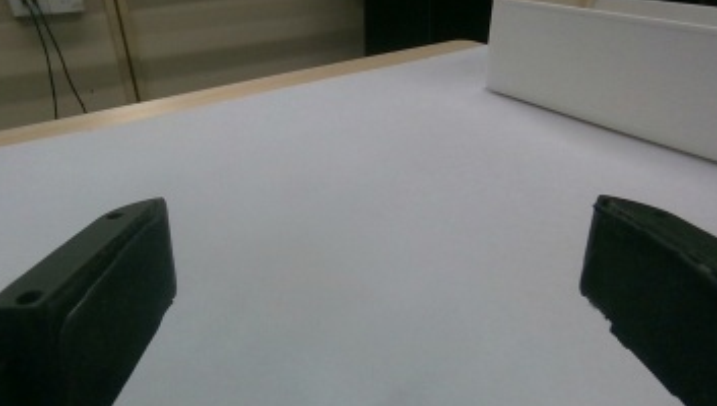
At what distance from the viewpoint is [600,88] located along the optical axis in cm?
38.1

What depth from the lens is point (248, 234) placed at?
25.5 cm

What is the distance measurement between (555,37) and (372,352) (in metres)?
0.333

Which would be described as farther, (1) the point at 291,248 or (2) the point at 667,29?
(2) the point at 667,29

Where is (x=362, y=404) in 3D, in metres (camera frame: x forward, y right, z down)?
(0.173, 0.001, 0.078)

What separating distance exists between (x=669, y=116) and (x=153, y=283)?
1.309 ft

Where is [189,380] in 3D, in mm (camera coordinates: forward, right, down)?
(177, -68, 72)

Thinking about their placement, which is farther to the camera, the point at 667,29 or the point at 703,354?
the point at 667,29

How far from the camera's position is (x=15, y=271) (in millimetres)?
220

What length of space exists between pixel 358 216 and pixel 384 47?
131.9 cm

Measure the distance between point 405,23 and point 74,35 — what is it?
0.989 metres

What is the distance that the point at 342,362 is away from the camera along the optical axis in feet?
0.618

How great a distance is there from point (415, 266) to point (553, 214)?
0.351 feet

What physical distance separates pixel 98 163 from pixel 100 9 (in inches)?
46.54

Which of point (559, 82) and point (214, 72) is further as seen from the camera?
point (214, 72)

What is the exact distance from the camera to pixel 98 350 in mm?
66

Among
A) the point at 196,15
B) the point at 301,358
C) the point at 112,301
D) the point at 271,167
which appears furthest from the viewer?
the point at 196,15

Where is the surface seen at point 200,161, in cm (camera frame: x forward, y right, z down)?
(32.4, -11.9, -3.1)

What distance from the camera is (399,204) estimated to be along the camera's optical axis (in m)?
0.288

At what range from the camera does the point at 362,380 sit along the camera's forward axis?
0.182m

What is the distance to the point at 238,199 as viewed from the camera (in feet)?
0.931

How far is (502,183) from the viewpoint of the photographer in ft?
1.031

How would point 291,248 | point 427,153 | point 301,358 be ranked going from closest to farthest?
point 301,358, point 291,248, point 427,153
